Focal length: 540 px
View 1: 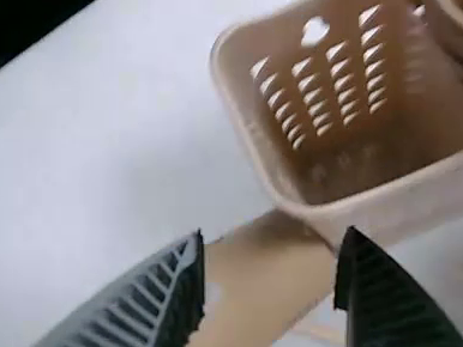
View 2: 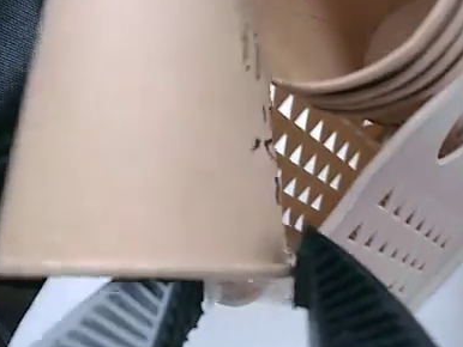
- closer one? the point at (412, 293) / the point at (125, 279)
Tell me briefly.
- It looks like the point at (125, 279) is nearer.
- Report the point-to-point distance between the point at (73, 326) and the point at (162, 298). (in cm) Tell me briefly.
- About 1.7 cm apart.
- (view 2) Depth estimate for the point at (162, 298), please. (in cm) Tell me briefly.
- The point at (162, 298) sits about 10.3 cm away.
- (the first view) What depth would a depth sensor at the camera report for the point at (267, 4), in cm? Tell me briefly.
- Maybe 32.5 cm.
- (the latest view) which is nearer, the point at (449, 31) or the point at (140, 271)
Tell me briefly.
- That's the point at (140, 271).
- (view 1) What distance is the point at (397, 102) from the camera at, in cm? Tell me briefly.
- Close to 27.8 cm.
